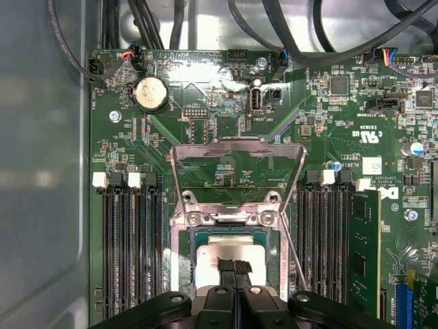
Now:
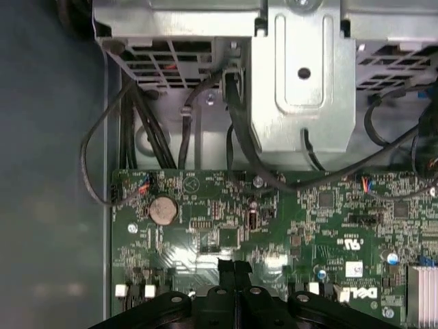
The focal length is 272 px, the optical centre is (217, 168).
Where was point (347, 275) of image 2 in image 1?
[364, 172]
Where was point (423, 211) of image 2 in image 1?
out of view
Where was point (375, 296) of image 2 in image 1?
[396, 197]
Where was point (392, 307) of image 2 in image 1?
[415, 209]
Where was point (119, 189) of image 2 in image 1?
[100, 71]
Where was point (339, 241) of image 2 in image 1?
[354, 133]
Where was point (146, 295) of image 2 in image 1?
[130, 185]
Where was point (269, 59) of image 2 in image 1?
out of view
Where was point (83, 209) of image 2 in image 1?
[51, 62]
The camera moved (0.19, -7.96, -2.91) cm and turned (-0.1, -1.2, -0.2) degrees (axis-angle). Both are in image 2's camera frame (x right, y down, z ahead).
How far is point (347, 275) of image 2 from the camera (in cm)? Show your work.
In image 1: (364, 172)
Lens distortion: small
Corrected for the turn = (364, 172) rotated by (0.1, 1.2, 0.2) degrees = (371, 172)
Parallax in y = 172 - 275 = -103 px
Pixels from centre = 172 - 168 = 4 px
Depth = (focal length × move down - pixels from centre × move ahead) / parallax = (272 × (-7.96) - 4 × (-2.91)) / (-103) = (-2165.12 - (-11.64)) / (-103) = -2153.48 / (-103) = 20.9 cm
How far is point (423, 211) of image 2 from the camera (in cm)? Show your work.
In image 1: out of view, so can't triangulate
Depth ≈ 20.8 cm
